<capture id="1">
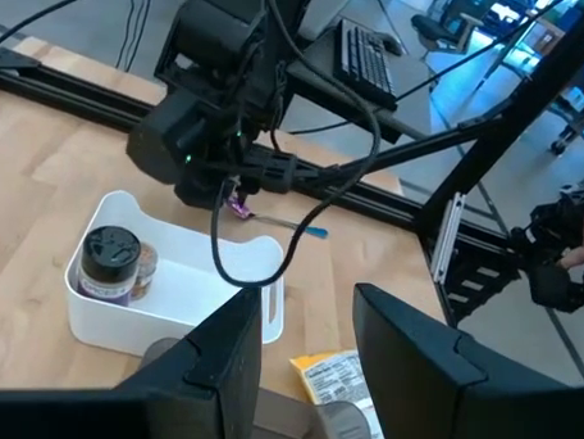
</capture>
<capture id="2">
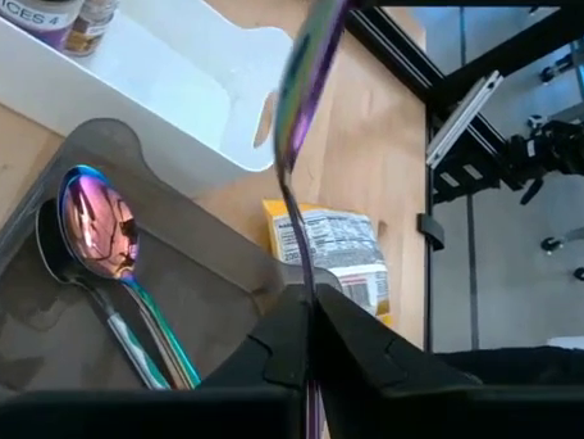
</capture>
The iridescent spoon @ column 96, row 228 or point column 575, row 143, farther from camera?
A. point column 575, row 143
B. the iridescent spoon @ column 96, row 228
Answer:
A
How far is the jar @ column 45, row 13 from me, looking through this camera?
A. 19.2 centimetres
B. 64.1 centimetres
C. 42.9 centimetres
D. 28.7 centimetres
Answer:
A
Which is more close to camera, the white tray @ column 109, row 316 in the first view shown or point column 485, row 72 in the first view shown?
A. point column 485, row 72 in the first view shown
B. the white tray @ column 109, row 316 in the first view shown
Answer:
B
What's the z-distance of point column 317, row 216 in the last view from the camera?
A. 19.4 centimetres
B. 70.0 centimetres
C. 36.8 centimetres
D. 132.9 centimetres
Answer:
C
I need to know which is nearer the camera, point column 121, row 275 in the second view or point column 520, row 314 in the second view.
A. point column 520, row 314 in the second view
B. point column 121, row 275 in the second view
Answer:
B
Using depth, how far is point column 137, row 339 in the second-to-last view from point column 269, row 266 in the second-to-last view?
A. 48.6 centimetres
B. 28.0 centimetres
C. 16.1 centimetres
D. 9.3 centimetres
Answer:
C
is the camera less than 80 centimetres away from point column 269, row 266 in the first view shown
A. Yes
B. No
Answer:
A
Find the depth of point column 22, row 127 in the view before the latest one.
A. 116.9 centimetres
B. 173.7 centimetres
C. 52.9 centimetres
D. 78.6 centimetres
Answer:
C
